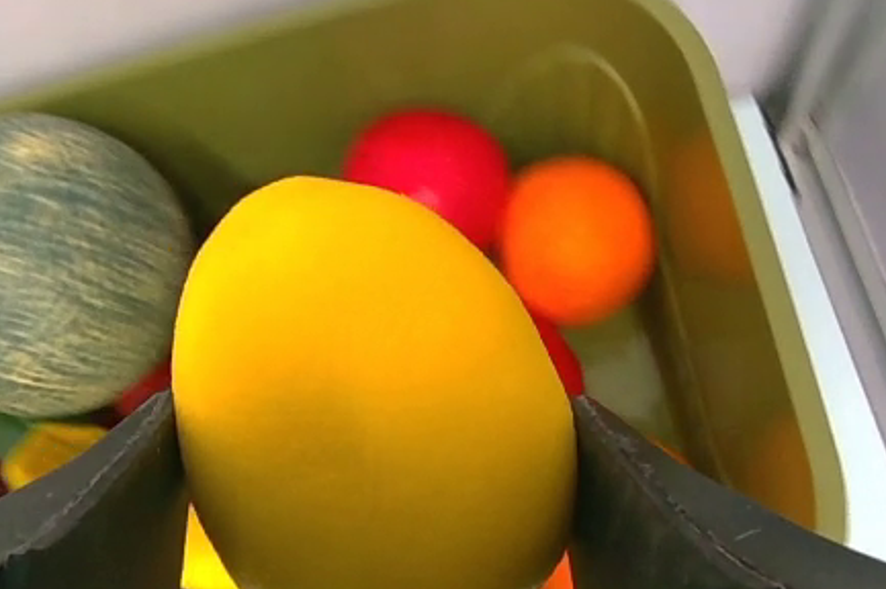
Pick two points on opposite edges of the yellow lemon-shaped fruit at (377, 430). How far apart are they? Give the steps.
Actual size: about 6.6 cm
Edge pixels: (172, 373), (574, 486)
Apparent size = sqrt((574 - 172)^2 + (486 - 373)^2) = 418 px
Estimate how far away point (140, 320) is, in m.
0.31
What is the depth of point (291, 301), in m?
0.12
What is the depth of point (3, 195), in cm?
29.9
